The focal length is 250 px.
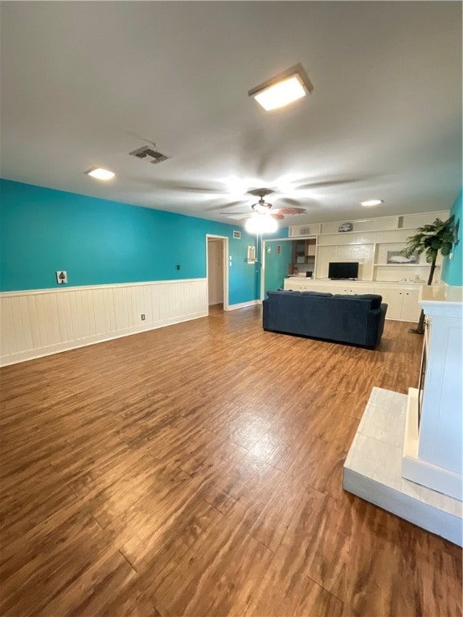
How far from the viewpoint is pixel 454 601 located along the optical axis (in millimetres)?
1055

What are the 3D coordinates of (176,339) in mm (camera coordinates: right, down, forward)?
(-996, 560, 4598)

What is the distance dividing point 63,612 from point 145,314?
14.6ft

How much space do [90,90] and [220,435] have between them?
2563mm

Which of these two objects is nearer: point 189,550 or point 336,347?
point 189,550

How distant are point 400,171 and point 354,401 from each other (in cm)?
273

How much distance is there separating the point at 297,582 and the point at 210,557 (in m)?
0.41

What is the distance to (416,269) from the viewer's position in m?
6.00

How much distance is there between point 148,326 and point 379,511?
15.3 ft

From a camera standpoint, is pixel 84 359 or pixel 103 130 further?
pixel 84 359

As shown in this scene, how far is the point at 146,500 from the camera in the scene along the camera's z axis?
152cm

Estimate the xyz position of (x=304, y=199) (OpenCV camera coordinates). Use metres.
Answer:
(1.23, -1.84, 4.29)

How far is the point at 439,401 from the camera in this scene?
52.1 inches

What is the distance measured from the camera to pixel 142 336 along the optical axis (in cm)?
482

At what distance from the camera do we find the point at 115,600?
3.48ft

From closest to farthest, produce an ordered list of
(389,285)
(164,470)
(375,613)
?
1. (375,613)
2. (164,470)
3. (389,285)

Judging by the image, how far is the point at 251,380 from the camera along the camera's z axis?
9.85 feet

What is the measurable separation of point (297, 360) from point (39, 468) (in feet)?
9.61

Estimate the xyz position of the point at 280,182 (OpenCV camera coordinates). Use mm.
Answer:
(646, -1670, 3373)

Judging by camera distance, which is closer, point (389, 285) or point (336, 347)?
point (336, 347)

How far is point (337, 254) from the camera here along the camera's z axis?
698 cm

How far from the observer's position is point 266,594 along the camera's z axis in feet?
3.54

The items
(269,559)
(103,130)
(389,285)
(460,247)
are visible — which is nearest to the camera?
(269,559)
